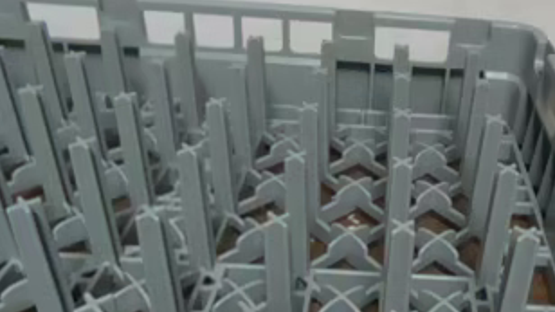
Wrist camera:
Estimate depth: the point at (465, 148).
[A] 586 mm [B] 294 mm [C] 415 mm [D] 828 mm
[C]
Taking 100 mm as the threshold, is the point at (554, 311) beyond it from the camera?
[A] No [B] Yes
[B]
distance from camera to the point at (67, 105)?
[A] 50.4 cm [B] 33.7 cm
[A]
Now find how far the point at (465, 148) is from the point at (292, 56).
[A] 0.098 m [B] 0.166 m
[B]
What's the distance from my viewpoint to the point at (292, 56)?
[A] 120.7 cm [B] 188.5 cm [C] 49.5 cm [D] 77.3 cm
[C]
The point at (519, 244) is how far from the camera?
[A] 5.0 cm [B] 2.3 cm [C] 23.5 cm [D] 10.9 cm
[C]
